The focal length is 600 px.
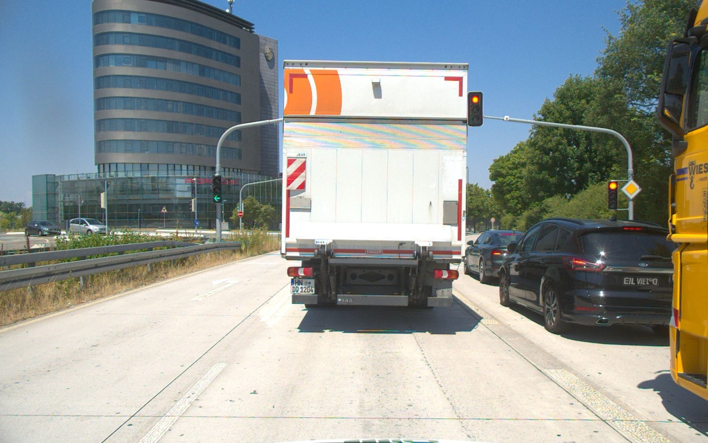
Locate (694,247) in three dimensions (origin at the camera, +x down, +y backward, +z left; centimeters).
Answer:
(22, -475, -268)

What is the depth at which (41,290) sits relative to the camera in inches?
432

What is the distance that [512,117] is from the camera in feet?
81.5

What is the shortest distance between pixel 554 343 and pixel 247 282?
29.7ft

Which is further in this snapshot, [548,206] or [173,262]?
[548,206]

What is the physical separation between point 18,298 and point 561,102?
48.2 meters

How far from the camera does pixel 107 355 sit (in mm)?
6800

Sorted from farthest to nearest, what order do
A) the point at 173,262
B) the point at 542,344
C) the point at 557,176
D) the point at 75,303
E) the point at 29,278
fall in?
the point at 557,176, the point at 173,262, the point at 75,303, the point at 29,278, the point at 542,344

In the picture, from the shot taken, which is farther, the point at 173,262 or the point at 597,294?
the point at 173,262

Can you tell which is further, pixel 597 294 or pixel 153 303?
pixel 153 303

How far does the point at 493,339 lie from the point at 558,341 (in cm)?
85

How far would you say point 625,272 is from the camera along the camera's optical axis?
7.87 meters

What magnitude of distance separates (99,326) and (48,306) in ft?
6.89

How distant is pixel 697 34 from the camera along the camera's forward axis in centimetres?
468

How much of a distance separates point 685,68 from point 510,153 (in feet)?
238

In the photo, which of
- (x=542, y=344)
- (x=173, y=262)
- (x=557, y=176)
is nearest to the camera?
(x=542, y=344)

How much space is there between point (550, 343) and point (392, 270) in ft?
9.98

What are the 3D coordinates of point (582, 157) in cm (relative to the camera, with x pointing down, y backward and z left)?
(-467, -4787, -1792)

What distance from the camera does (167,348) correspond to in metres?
7.27

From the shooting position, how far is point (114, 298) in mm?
11911

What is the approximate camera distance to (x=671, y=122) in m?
4.68

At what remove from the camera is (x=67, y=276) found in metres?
11.3

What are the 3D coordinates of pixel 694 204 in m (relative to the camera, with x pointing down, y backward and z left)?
(-0.10, -4.76, -2.68)
